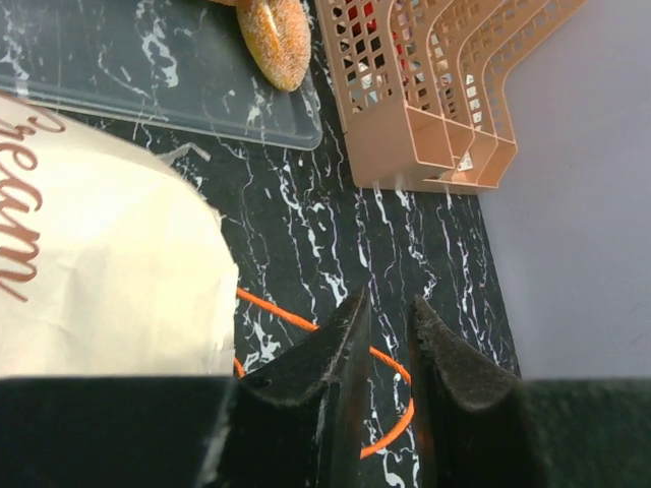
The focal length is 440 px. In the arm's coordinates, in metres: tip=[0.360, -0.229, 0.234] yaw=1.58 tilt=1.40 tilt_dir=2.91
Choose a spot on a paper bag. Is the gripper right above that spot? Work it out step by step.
Paper bag: pixel (103, 268)
Spot straight below the gripper: (107, 359)
Offset right in the image ≈ -0.055 m
Offset up in the image ≈ 0.018 m
Image right, in the arm's axes = (cos(yaw), sin(yaw)) = (cos(1.58), sin(1.58)) = (-0.009, 1.000)
Image up, in the arm's axes = (-sin(yaw), cos(yaw)) = (-1.000, -0.009)
Move = offset right × image right + offset up × image up = -0.055 × (-0.009, 1.000) + 0.018 × (-1.000, -0.009) = (-0.018, -0.055) m
Target = tip + move = (0.360, -0.229) + (-0.018, -0.055) = (0.342, -0.284) m
Length of the move = √((-0.018)² + (-0.055)²) = 0.058 m
Lined up (within 0.02 m)? 0.058 ≥ 0.02, so no
